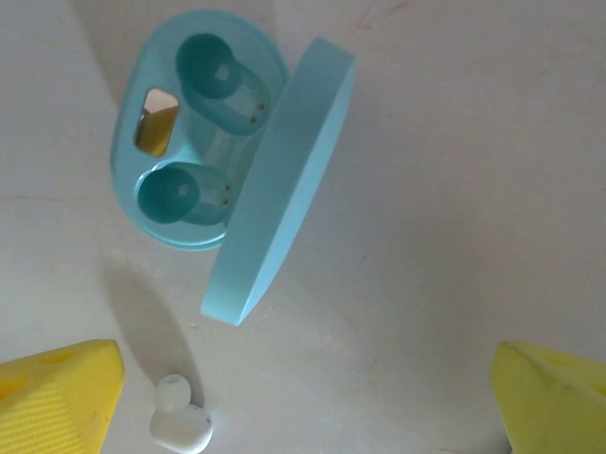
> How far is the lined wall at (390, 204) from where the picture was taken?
I can't see the lined wall here.
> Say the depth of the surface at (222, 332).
Close to 12.5 cm.
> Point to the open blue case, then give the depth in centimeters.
(204, 142), 8.4 cm
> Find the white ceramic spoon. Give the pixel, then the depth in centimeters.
I'd need a view that shows the white ceramic spoon, and this one doesn't.
